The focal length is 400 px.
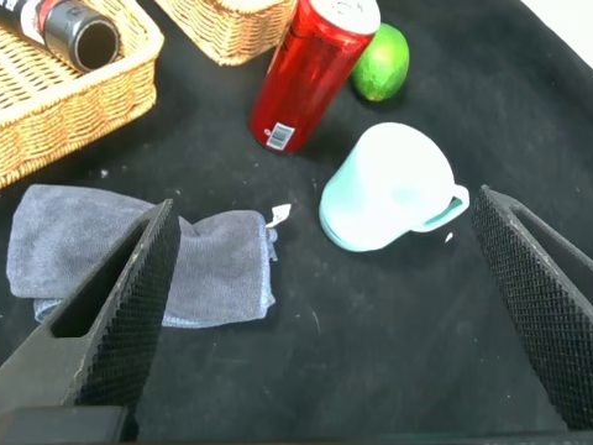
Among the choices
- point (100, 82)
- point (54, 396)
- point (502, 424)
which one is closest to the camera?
point (54, 396)

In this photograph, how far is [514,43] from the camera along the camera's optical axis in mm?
588

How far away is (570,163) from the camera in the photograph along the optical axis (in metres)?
0.513

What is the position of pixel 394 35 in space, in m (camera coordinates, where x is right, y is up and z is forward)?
(0.100, 0.191, 0.406)

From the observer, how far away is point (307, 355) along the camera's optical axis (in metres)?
0.301

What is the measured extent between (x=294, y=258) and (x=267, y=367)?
88 mm

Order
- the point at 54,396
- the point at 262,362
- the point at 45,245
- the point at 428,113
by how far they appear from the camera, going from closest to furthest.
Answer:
the point at 54,396 < the point at 45,245 < the point at 262,362 < the point at 428,113

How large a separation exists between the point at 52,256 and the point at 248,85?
0.239 m

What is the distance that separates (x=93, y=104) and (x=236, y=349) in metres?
0.202

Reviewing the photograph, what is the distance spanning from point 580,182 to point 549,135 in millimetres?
72

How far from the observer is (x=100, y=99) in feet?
0.922

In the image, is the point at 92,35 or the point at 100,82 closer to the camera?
the point at 100,82

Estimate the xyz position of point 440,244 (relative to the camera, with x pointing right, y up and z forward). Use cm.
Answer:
(14.0, -2.1, 38.8)

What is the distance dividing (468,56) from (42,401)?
603 millimetres

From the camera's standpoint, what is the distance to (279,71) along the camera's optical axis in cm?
29.4

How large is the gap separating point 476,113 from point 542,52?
8.97 inches

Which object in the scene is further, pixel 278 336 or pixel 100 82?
pixel 278 336

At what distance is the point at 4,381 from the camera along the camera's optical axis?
0.067 metres

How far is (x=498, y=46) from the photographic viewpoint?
57.1cm

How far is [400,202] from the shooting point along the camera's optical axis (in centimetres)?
28.6

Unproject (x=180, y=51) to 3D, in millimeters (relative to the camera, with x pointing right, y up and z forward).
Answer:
(-110, 163, 377)

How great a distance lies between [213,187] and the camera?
0.329 m
